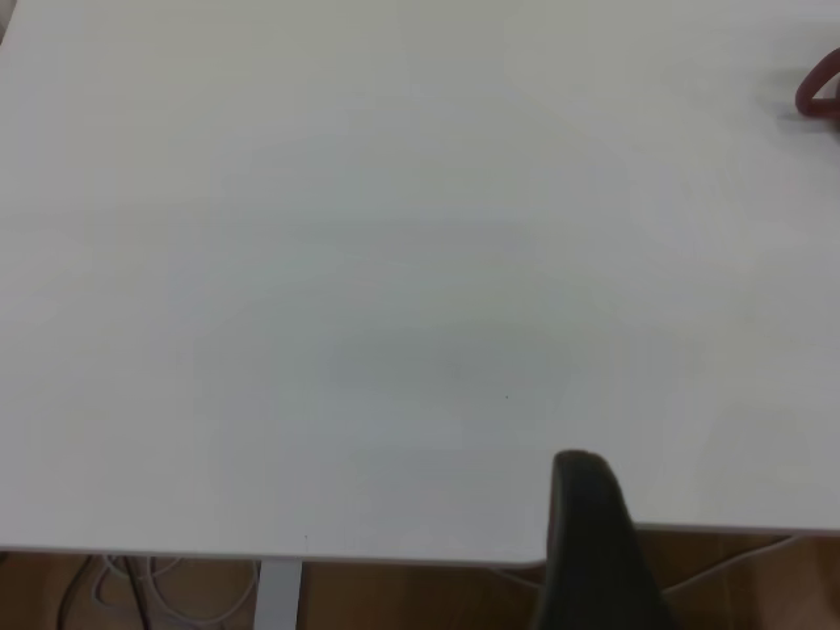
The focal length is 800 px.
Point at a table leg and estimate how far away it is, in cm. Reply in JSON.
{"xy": [278, 595], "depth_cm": 126.8}
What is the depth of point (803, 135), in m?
0.577
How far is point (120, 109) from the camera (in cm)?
58.8
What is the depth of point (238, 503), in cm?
46.7
